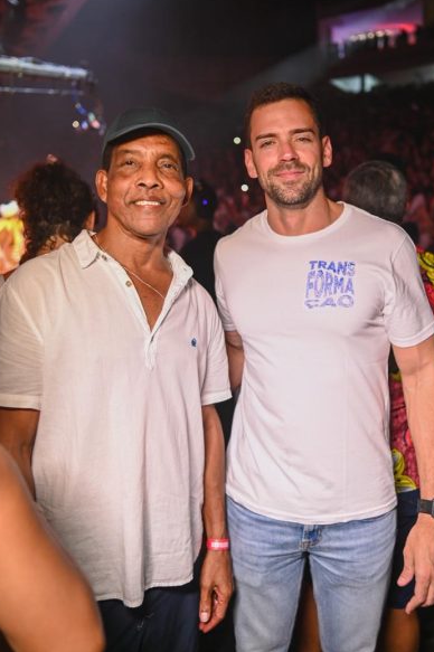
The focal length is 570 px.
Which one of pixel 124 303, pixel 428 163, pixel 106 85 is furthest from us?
pixel 106 85

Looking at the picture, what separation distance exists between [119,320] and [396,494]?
1.30 meters

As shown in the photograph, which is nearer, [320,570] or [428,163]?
[320,570]

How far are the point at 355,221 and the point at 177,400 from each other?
0.92m

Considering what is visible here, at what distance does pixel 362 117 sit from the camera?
54.6 feet

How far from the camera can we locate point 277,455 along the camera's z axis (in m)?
2.02

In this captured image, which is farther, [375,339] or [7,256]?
[7,256]

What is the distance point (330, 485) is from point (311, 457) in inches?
4.5

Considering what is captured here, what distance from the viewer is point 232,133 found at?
22.0m

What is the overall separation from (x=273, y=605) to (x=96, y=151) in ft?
52.3

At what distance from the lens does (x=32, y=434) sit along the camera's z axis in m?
1.71

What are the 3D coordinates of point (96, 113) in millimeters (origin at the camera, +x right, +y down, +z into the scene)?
(-2385, -4220, 11320)

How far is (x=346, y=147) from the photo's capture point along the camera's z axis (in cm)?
1538

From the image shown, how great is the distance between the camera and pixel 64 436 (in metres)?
1.66

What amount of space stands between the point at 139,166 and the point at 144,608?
1.41 metres

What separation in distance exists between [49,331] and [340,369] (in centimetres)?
96

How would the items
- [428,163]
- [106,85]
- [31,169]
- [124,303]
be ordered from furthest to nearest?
[106,85], [428,163], [31,169], [124,303]

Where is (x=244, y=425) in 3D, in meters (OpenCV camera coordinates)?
(0.10, 0.37, 2.15)

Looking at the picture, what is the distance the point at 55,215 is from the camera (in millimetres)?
2817

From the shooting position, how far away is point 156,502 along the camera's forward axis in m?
1.75

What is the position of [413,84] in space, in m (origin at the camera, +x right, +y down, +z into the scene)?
(6.30, -7.75, 18.01)

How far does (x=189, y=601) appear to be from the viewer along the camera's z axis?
1.91 metres
